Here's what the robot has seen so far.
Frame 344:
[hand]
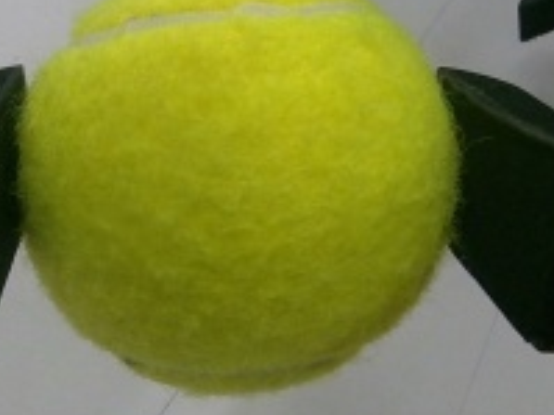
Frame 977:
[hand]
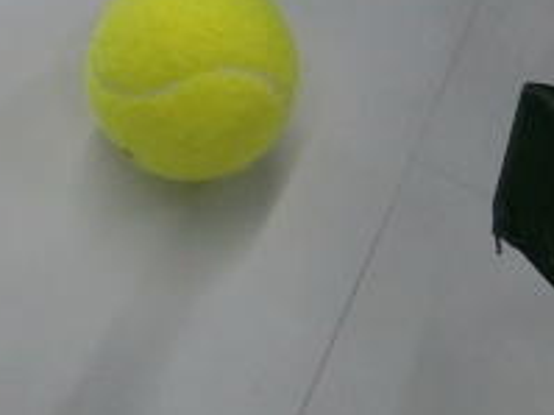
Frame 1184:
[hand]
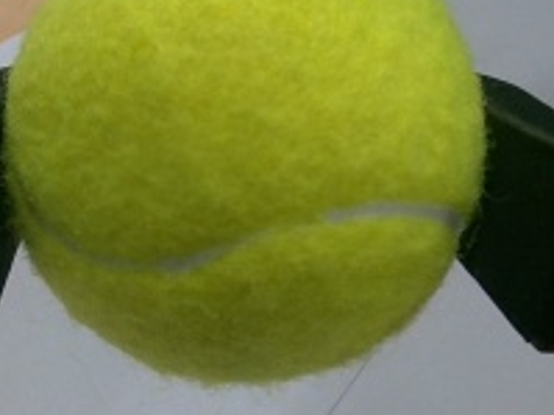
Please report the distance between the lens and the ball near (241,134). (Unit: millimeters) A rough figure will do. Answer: 69 millimeters
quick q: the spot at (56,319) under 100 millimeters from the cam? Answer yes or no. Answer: no
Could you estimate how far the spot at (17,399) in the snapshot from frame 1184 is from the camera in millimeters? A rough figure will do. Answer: 244 millimeters
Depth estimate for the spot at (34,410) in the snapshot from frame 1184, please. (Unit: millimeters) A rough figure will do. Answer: 242 millimeters
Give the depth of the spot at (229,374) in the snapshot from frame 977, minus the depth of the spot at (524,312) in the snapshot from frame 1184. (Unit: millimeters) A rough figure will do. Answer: 84 millimeters
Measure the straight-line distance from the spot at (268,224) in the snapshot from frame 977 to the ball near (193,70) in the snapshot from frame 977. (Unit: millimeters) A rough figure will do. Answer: 67 millimeters
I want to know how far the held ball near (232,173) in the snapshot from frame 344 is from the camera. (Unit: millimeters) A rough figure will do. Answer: 77 millimeters
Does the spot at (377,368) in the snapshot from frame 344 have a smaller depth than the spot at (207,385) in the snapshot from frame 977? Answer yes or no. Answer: no
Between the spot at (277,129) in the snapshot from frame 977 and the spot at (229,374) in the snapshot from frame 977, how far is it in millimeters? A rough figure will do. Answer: 74 millimeters
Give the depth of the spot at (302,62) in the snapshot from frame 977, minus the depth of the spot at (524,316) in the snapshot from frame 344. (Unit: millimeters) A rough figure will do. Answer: 157 millimeters
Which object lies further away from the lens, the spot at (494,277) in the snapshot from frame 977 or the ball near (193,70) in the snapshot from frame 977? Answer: the spot at (494,277) in the snapshot from frame 977
